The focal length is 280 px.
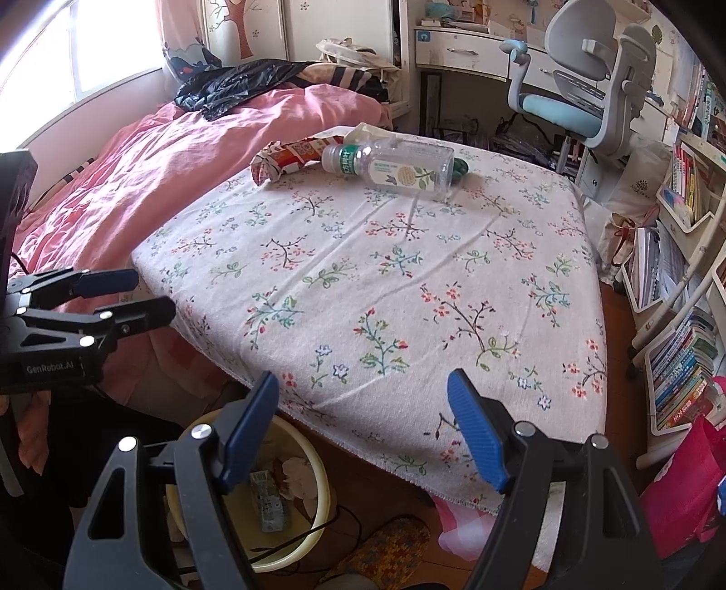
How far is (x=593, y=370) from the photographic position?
0.138 meters

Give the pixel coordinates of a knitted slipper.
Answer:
(390, 549)

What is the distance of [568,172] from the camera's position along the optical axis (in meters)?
1.032

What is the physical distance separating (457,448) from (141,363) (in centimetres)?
40.4

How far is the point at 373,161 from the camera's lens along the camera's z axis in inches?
11.13

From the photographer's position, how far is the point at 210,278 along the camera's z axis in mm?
216

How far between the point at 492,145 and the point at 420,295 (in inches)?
58.04

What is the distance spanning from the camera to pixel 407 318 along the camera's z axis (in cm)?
18.4

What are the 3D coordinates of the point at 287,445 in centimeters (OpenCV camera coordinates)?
(-12.9, 24.4, 42.7)

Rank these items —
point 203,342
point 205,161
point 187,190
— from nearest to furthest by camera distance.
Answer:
point 203,342 → point 187,190 → point 205,161

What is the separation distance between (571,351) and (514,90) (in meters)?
0.865

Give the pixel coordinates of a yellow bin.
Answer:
(313, 472)

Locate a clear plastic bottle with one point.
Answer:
(390, 166)

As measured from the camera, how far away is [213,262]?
9.19 inches

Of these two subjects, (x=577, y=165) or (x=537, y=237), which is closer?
(x=537, y=237)

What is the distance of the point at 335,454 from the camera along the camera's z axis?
48.9 cm

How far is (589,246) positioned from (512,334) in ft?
0.621

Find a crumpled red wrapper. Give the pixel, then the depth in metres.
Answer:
(286, 157), 0.329 metres

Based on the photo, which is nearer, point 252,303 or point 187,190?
point 252,303

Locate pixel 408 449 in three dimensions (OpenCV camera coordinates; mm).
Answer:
(26, 81, 139)

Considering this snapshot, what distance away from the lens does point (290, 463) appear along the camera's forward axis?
45.2 centimetres

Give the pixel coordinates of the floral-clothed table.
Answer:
(386, 295)
